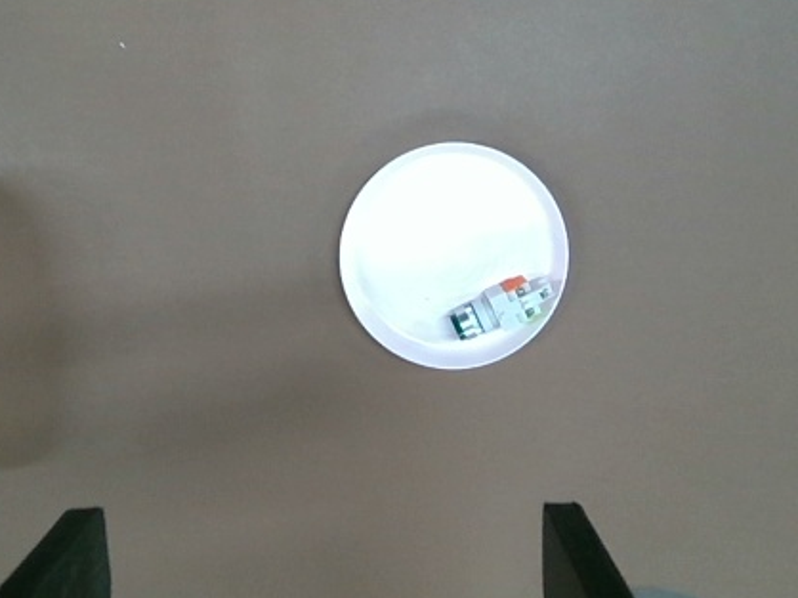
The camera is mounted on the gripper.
Q: Would a ruler show the white plate at x=453, y=218 as wider than 0.3 m? Reply YES or NO.
A: NO.
Q: Let me know the depth of the white plate at x=453, y=218. Use a full sentence.
A: As far as I can tell, the white plate at x=453, y=218 is 0.608 m from the camera.
